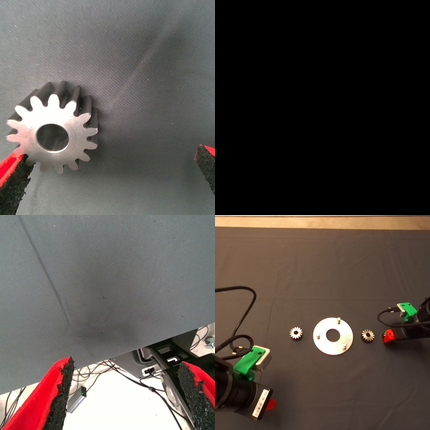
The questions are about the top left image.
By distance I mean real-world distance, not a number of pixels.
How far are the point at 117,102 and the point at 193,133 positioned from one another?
0.053m

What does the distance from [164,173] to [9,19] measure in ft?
0.424

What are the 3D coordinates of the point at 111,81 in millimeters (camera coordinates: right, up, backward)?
(2, 14, -93)

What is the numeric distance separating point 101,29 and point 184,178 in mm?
113

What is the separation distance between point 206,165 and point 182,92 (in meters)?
0.041

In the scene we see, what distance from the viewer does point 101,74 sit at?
0.301 feet

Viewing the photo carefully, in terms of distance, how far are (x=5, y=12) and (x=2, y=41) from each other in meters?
0.013

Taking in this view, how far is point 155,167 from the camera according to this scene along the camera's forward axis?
118 millimetres

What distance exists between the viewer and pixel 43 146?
7.9 cm

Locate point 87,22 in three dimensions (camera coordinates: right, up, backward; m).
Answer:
(-0.009, 0.040, -0.082)

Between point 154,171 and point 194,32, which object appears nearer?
point 194,32

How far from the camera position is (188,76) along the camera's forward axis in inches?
3.76

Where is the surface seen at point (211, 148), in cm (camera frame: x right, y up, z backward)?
(5.5, -2.2, -9.1)

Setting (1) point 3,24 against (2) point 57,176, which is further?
(2) point 57,176

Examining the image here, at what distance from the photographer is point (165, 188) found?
0.126 meters

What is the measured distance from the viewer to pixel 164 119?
0.104 meters

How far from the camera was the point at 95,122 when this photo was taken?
0.270 feet

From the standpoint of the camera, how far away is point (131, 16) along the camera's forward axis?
0.270 feet

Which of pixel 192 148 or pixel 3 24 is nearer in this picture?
pixel 3 24

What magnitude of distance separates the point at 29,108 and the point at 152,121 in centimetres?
6.8

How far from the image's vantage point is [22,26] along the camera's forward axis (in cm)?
8.1
